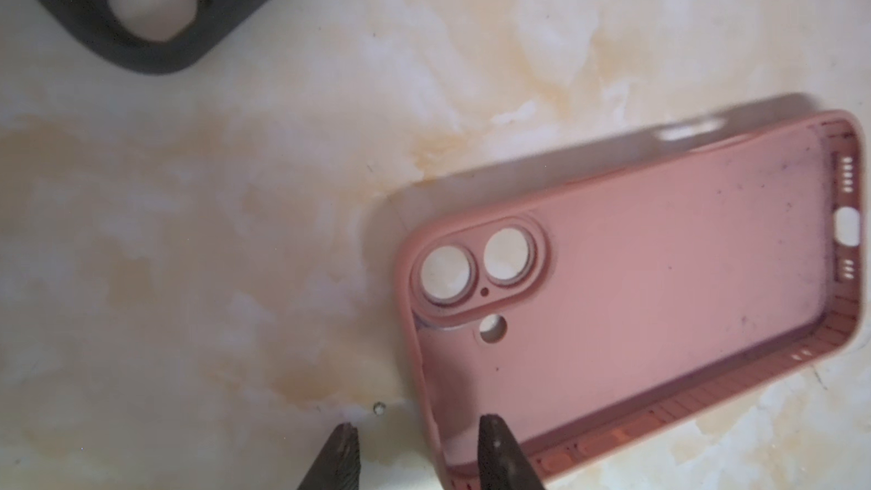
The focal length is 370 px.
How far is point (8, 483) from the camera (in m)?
0.081
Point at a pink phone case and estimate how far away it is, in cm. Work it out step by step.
Position in the image: (687, 284)
Endpoints: (612, 172), (681, 419)
Size in the image = sqrt((681 - 612)^2 + (419 - 172)^2) = 256 px
True size: about 7.6 cm
Depth = focal length * true size / size in the image = 370 * 7.6 / 256 = 11.0 cm
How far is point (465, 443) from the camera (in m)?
0.105
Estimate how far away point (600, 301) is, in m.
0.110
